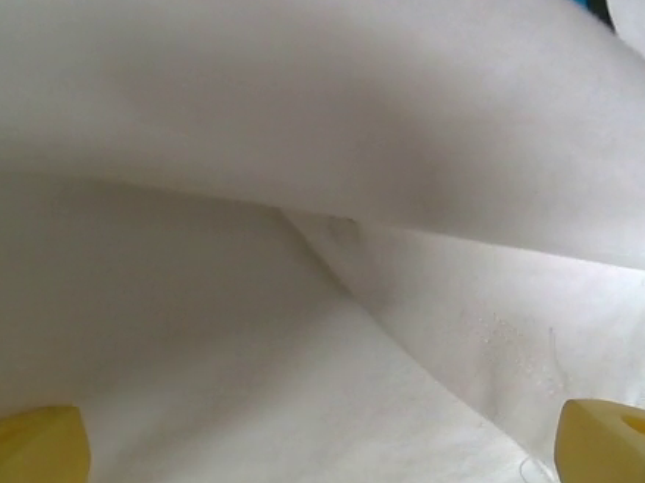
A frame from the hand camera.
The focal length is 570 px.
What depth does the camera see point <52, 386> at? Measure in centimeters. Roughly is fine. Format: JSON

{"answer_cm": 10}

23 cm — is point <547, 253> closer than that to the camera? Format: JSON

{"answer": true}

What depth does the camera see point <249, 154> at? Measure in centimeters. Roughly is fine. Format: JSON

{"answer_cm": 11}

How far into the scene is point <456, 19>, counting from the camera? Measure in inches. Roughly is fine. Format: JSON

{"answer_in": 5}

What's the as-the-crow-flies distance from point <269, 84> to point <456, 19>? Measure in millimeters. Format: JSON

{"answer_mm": 49}

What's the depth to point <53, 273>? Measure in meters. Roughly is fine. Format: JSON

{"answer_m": 0.10}

